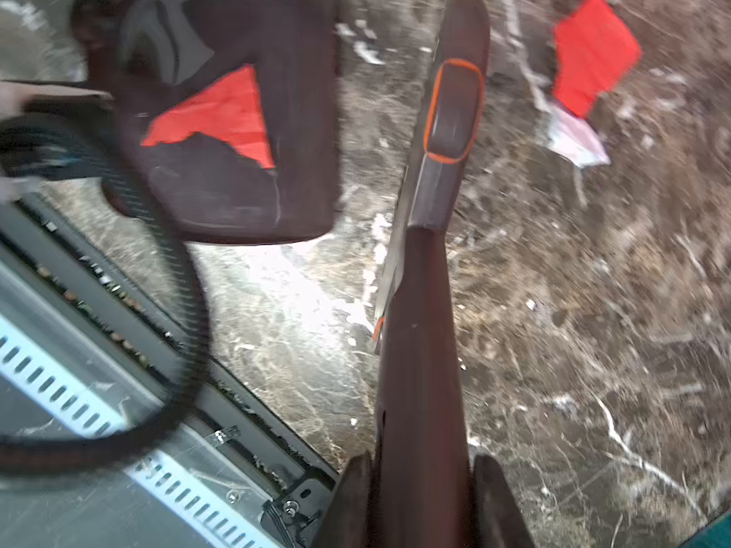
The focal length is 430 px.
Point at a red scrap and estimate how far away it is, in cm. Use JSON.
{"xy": [596, 45], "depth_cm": 31.6}
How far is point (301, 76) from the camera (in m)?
0.299
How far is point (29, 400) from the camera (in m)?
0.346
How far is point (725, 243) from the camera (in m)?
0.374
